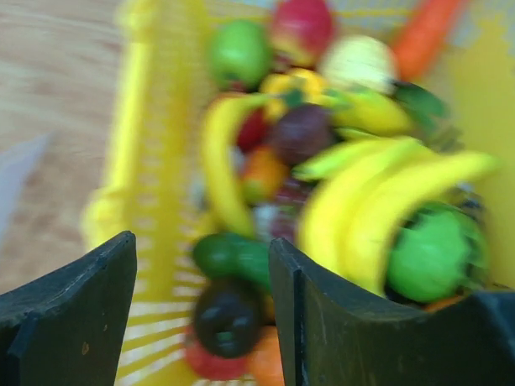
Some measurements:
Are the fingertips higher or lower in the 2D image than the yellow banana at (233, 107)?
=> lower
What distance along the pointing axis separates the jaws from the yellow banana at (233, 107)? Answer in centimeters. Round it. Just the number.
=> 22
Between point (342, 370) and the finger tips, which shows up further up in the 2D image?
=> the finger tips
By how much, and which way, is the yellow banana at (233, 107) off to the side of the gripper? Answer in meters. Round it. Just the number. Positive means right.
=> +0.02
